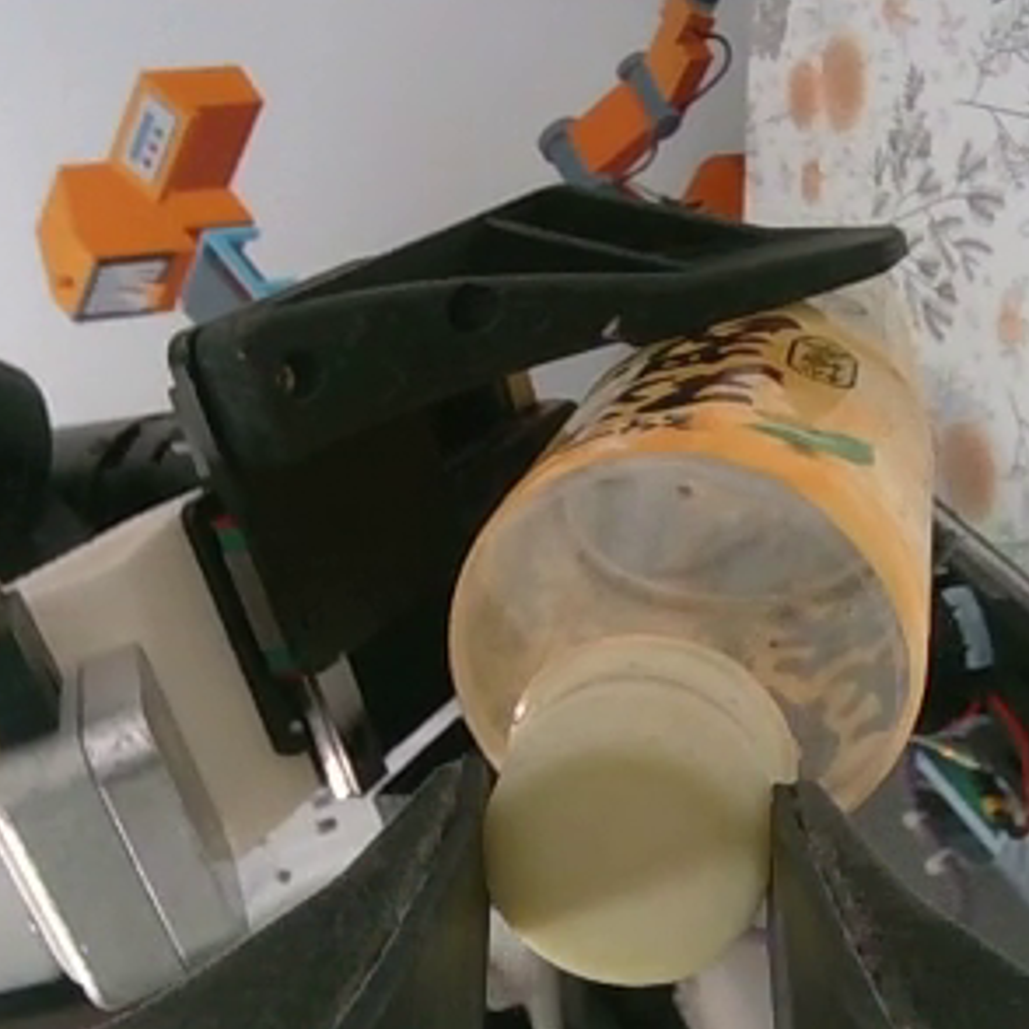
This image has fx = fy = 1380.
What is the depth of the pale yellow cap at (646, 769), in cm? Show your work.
Actual size ≈ 3.7 cm
Opposite edges: (592, 981), (680, 642)
Size in pixels = √((680 - 592)² + (981 - 642)²) = 350 px
Distance = focal length × actual size / size in pixels = 1380 × 3.7 / 350 = 14.6 cm
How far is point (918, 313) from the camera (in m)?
0.57
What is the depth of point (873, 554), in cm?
17.2
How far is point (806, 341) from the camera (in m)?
0.23
